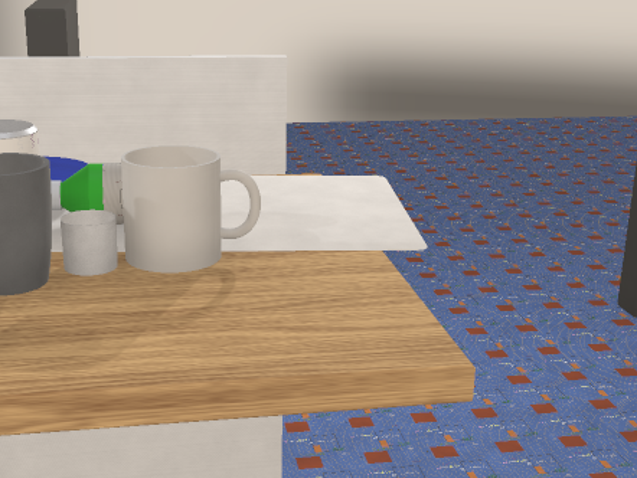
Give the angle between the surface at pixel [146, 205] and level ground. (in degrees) 90
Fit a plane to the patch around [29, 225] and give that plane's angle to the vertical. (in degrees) 3
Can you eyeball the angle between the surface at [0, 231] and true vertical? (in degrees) 3
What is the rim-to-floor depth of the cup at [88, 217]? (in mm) 42
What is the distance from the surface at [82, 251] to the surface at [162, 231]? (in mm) 71
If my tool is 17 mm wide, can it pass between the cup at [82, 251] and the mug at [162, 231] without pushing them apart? No
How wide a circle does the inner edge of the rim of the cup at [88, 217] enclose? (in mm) 46
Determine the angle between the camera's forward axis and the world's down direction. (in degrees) 71
